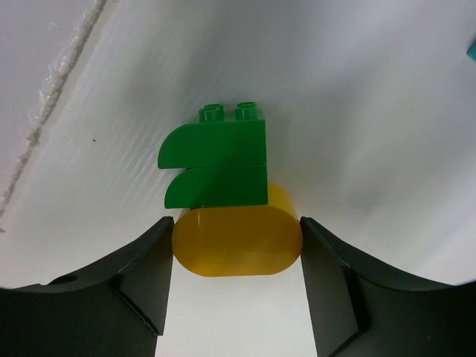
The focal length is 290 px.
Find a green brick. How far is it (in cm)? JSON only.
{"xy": [227, 186], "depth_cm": 12.7}
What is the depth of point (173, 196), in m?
0.129
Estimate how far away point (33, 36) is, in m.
0.134
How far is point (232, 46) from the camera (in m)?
0.135
